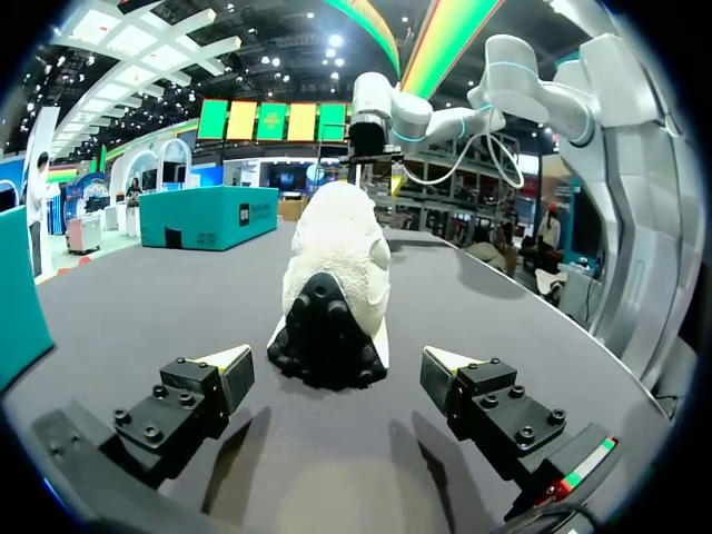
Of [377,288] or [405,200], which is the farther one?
[405,200]

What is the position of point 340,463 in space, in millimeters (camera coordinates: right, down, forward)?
(-3, 100, 87)

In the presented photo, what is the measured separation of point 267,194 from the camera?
2.201 ft

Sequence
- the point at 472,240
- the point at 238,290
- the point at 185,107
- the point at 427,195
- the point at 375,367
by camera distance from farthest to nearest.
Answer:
the point at 185,107 > the point at 472,240 > the point at 427,195 > the point at 238,290 > the point at 375,367

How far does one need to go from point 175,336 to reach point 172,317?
3.9 centimetres

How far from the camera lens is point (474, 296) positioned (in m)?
0.315

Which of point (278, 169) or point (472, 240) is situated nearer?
point (472, 240)

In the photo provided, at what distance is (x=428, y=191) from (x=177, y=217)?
8.036 ft

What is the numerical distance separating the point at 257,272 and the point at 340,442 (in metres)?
0.305

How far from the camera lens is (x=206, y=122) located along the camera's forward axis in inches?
176.82

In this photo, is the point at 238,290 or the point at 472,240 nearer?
the point at 238,290

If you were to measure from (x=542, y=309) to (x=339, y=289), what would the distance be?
0.346 meters

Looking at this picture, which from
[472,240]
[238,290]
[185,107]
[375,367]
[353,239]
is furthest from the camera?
[185,107]

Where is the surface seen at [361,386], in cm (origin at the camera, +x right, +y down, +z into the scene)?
(1.0, 8.3, 14.6)

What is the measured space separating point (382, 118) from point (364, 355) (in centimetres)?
48.2

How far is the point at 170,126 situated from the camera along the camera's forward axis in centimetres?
456.3

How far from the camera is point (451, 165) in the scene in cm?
229.5

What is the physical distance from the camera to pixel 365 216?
5.18 inches

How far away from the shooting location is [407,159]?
2.301 metres

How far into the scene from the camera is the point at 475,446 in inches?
3.49

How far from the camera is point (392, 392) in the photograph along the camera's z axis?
14.1cm

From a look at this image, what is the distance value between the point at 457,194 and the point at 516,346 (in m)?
2.634

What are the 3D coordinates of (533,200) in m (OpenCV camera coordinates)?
(4.400, -1.505, 4.091)
